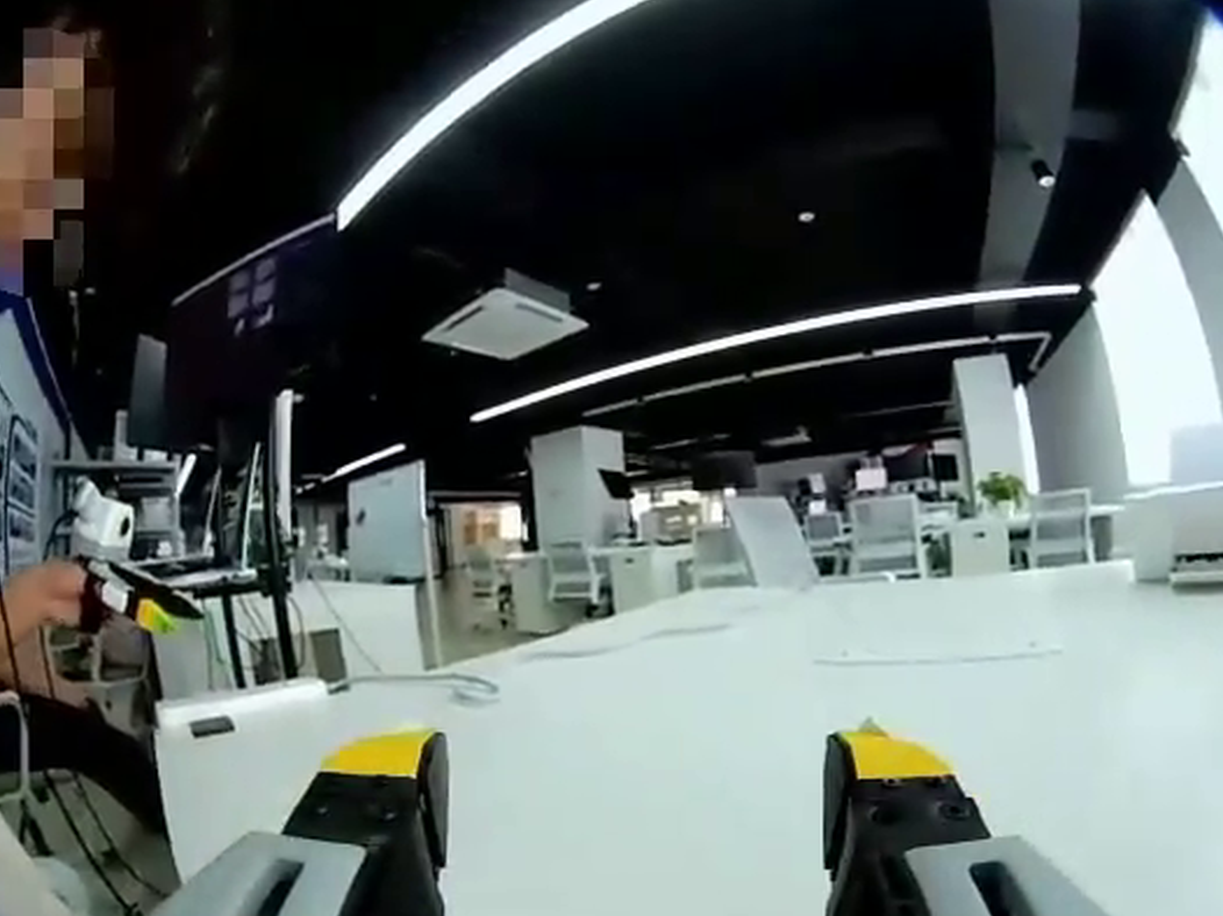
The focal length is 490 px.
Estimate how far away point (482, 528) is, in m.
5.00
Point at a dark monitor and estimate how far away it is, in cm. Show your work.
Location: (726, 468)
Edges: (693, 474), (753, 469)
Apparent size = sqrt((753 - 693)**2 + (474 - 469)**2) = 60 px
Physical size ~ 57.6 cm
Distance from the camera = focal length * physical size / apparent size = 490 * 57.6 / 60 = 470.4 cm
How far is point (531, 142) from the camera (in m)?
1.84
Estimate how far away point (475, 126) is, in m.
1.66
